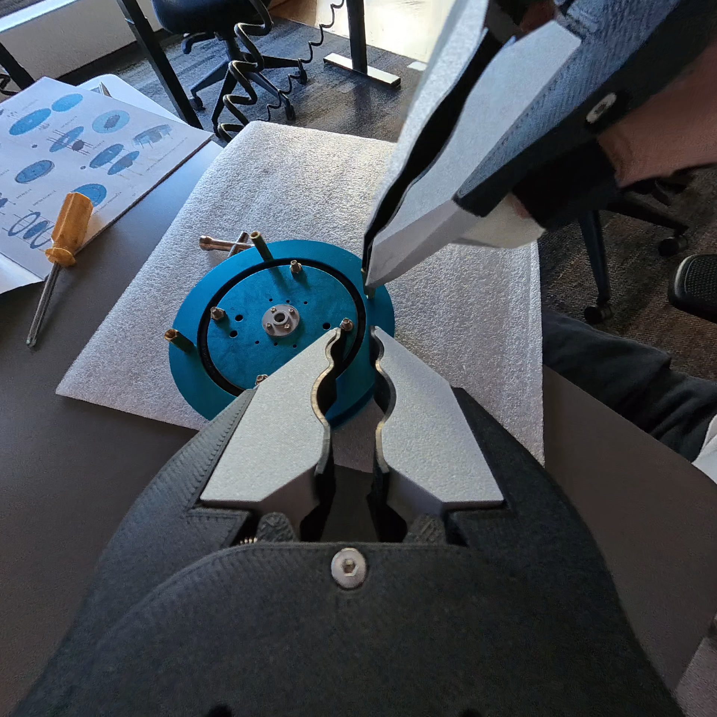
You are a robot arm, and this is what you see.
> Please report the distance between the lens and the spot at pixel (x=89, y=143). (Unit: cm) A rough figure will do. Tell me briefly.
It's roughly 32 centimeters from the lens.
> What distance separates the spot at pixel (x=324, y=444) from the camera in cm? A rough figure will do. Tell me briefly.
Close to 8 centimeters.
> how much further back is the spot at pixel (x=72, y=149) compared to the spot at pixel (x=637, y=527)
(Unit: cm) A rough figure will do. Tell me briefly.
Looks like 19 centimeters.
